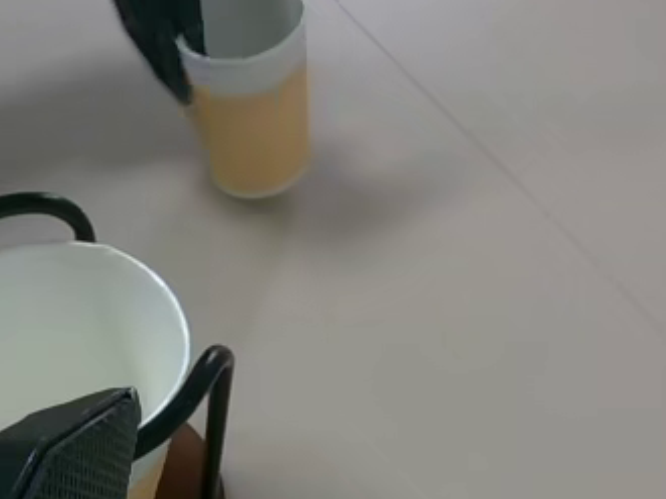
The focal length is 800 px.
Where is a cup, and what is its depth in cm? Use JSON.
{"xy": [247, 77], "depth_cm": 34.7}
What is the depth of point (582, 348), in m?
0.401
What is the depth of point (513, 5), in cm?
59.4
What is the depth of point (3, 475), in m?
0.074
